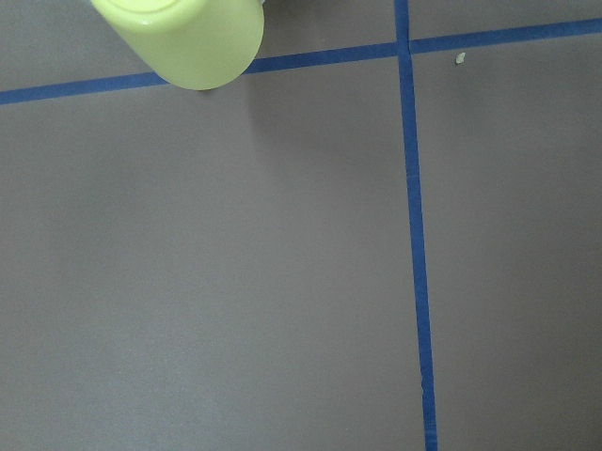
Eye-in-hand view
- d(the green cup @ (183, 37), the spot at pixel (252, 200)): 6.3 inches
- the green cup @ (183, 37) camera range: 7.4 inches
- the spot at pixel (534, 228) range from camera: 12.9 inches
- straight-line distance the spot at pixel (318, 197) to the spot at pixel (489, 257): 5.4 inches
